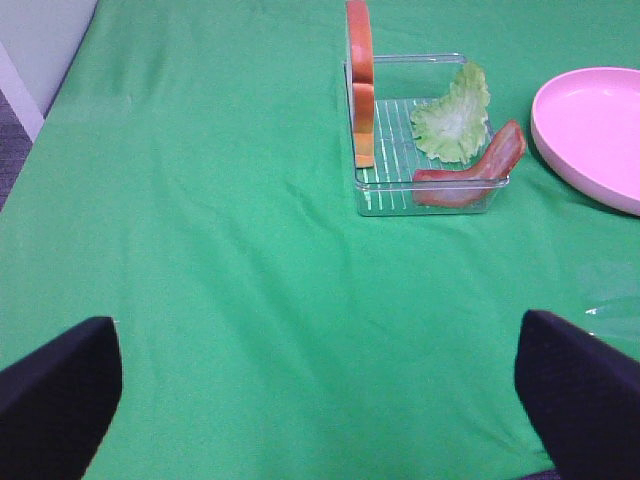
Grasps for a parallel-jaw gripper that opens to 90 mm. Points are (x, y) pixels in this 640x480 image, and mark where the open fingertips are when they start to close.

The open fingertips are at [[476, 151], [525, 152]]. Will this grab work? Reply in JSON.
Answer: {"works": true}

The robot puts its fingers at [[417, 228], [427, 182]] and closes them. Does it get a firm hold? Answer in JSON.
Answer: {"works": true}

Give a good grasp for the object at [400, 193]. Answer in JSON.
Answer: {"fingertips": [[463, 167], [540, 175]]}

